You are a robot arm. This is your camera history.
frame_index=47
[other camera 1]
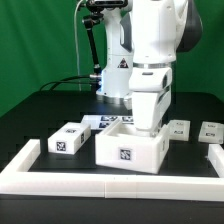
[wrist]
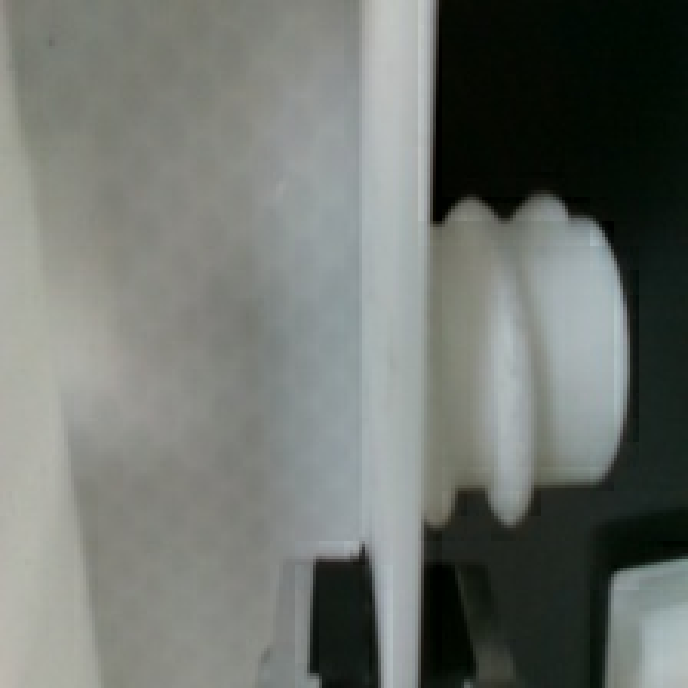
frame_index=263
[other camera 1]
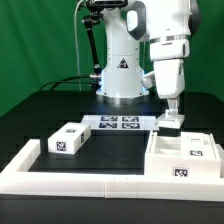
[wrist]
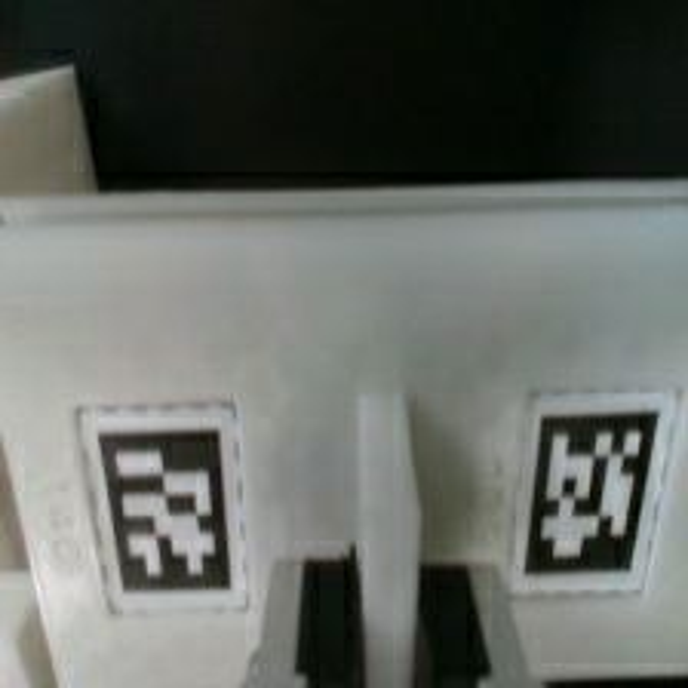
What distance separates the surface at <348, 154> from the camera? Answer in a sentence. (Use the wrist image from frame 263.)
The surface at <348, 154> lies at roughly 14.1cm from the camera.
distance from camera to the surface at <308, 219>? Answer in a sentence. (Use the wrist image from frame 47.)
The image puts the surface at <308, 219> at a depth of 10.2cm.
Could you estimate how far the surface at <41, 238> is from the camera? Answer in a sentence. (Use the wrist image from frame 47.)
The distance from the camera to the surface at <41, 238> is 10.1cm.
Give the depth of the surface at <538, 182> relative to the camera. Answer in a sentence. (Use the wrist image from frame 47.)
The surface at <538, 182> is at a depth of 9.3cm.
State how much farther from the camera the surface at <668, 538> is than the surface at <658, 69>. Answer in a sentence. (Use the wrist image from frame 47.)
Along the viewing axis, the surface at <668, 538> lies beyond the surface at <658, 69> by 2.1cm.
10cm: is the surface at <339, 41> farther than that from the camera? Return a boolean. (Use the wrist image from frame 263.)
True
